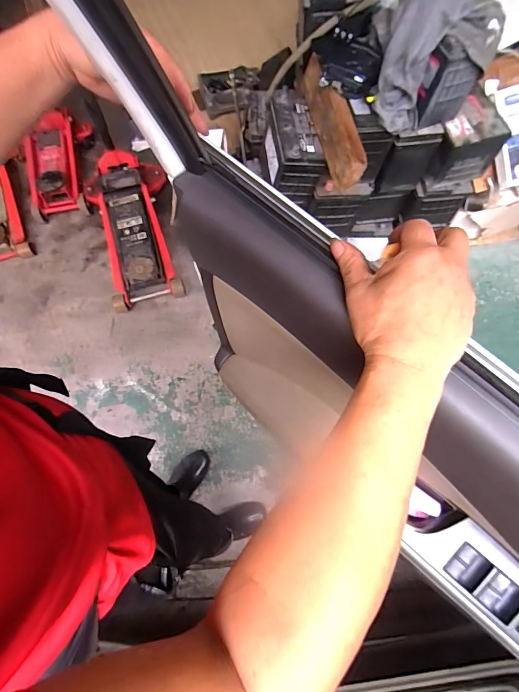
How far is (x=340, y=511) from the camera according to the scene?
230mm

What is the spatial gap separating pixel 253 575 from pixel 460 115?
4.243ft

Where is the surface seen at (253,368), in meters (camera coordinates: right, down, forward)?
(-0.008, 0.034, 0.565)

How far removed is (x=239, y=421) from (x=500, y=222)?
1266 millimetres

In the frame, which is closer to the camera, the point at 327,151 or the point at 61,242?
the point at 327,151

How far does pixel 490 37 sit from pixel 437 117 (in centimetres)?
19.1

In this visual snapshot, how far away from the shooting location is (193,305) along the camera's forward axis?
142.8 cm

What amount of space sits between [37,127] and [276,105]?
103.1cm

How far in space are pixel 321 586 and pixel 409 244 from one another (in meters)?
0.235

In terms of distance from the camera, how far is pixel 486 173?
1222mm

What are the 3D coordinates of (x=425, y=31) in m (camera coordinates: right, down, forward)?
(0.381, -0.723, 0.856)

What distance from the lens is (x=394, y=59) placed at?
90.9 cm

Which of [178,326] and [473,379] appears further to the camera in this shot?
[178,326]

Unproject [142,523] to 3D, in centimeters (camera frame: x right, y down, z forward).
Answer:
(-16.1, 24.5, 51.4)

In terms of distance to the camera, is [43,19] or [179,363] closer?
[43,19]

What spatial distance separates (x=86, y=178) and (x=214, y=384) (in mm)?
999

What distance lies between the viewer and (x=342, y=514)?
0.229 metres

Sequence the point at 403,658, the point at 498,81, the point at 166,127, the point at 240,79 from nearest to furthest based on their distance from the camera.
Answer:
the point at 166,127 → the point at 403,658 → the point at 498,81 → the point at 240,79

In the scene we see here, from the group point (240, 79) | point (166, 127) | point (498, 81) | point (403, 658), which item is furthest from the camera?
point (240, 79)

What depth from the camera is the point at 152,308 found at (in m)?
1.442

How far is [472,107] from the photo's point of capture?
42.87 inches

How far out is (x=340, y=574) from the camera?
21.6 centimetres

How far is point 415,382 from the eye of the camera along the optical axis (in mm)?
254
